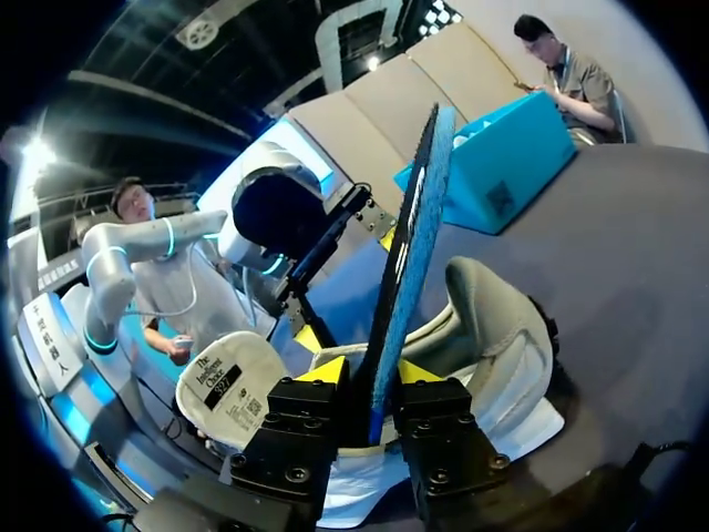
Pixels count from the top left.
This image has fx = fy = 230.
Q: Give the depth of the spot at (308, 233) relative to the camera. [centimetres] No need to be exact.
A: 21cm.
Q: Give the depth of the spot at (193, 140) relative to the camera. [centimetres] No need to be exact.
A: 311cm.
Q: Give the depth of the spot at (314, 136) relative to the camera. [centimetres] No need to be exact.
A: 164cm.
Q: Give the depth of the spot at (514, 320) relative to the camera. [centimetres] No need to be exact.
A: 9cm.
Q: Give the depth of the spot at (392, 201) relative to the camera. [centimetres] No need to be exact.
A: 196cm.
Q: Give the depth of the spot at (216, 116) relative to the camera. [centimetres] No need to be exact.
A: 309cm.
